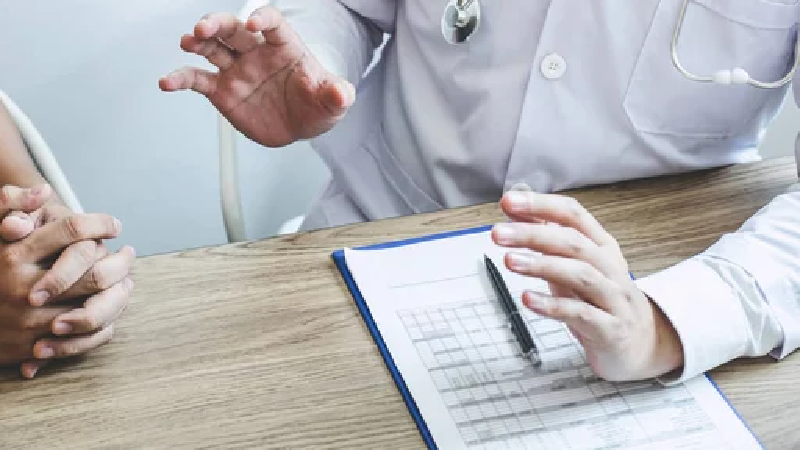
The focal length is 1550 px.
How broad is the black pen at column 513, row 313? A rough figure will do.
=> Best guess: 1 cm.
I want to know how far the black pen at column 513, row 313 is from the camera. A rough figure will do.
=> 118 cm.
